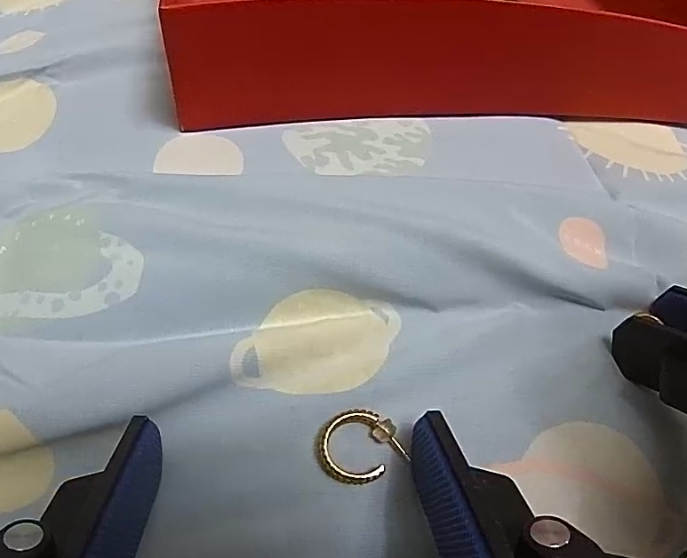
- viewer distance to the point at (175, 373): 0.13 metres.
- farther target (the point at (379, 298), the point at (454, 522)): The point at (379, 298).
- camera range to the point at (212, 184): 0.16 metres.
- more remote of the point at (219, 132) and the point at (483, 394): The point at (219, 132).
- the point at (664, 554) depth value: 0.11 metres.
